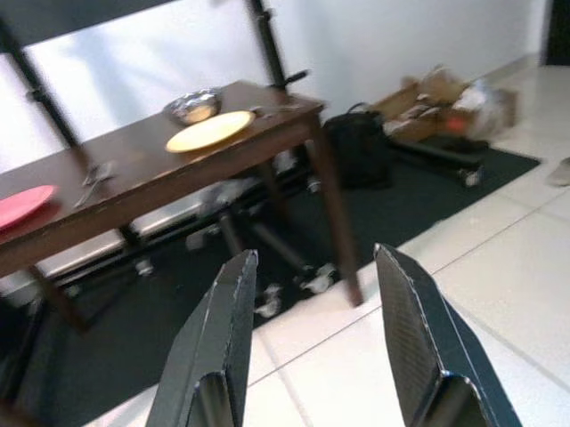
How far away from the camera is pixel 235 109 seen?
3.172 ft

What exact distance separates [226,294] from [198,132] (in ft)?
2.77

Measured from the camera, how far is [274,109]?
86.5 centimetres

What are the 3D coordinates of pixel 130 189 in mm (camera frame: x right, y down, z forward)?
(-311, -44, 712)

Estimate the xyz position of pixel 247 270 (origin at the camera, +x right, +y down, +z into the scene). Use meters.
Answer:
(-0.013, 0.019, 0.113)

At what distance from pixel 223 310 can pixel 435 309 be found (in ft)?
0.15

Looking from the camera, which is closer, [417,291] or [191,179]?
[417,291]

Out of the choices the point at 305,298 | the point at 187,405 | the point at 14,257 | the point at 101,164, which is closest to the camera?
the point at 187,405

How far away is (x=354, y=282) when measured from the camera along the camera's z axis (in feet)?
3.52

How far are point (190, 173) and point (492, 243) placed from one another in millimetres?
980

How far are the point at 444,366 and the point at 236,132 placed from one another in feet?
2.56

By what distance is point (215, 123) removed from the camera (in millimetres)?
894

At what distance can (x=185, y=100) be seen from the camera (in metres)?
1.00

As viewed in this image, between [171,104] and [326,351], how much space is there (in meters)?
0.81

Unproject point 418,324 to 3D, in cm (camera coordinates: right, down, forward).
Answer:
(2.8, 2.4, 7.8)

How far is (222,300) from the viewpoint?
8.3cm

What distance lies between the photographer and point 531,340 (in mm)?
869

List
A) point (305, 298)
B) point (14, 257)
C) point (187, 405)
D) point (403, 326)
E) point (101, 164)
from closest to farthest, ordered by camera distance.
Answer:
point (187, 405) < point (403, 326) < point (14, 257) < point (101, 164) < point (305, 298)

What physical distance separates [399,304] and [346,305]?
3.614ft

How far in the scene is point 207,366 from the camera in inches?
2.69

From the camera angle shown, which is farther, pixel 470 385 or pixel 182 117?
pixel 182 117

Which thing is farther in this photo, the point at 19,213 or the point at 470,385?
the point at 19,213

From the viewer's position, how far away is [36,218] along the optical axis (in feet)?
2.36
